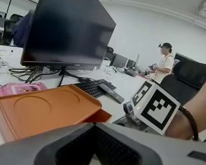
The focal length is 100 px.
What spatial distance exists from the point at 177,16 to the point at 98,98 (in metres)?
3.616

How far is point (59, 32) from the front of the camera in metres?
0.346

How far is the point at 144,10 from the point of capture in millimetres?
2958

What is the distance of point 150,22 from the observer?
2983 millimetres

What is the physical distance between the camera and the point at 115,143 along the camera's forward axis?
0.255ft

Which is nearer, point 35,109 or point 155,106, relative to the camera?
point 155,106

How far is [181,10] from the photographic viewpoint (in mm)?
2334

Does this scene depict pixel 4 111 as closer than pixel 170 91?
Yes

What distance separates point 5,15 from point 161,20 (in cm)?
479.3

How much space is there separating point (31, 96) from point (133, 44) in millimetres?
3507

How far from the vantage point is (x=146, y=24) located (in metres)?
3.031

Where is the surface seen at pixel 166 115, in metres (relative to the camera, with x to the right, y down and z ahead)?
(0.109, 0.058, 0.167)

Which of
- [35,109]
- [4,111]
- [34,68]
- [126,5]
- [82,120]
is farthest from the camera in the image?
[126,5]

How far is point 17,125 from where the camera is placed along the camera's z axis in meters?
0.144

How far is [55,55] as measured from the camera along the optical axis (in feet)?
1.278

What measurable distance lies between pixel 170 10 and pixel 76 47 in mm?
3493

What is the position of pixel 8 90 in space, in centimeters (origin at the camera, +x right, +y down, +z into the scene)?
(-28.6, 3.2, 24.8)
